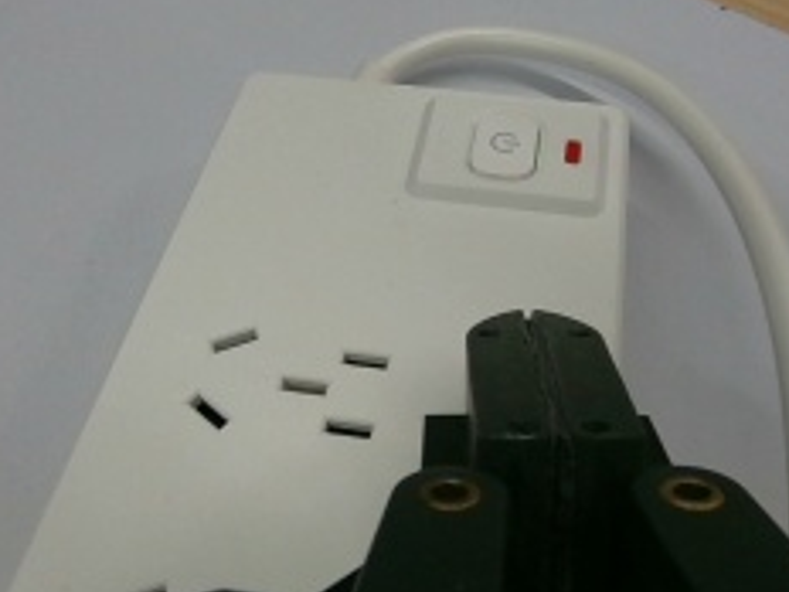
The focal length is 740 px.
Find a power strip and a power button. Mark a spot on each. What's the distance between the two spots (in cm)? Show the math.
Power strip: at (403, 212), depth ≈ 14.3 cm
Power button: at (508, 134), depth ≈ 15.0 cm
Difference in the image plane ≈ 2.7 cm
Depth difference = 15.0 − 14.3 = 0.7 cm
Distance = √(difference in the image plane² + depth difference²) = √(2.7² + 0.7²) = 2.8 cm
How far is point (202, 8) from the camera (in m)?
0.22
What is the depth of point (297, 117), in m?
0.16
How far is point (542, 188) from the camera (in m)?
0.14
